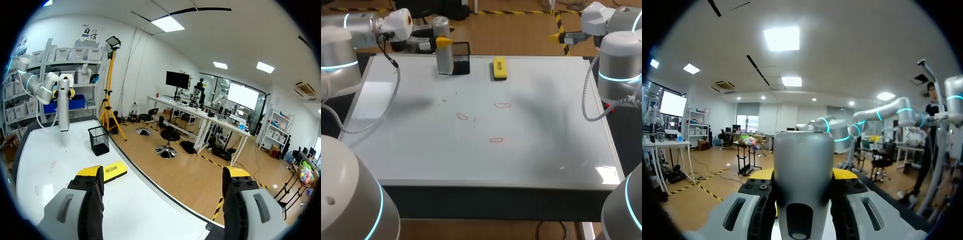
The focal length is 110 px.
Point 742,73 appears at a camera distance of 2.5 meters.
The depth of point 776,40 is 1.4 meters.
The distance from the probe at 803,165 to point 776,40 is 2.0 meters.
The z-distance from the camera to point 809,97 is 4.4 meters.
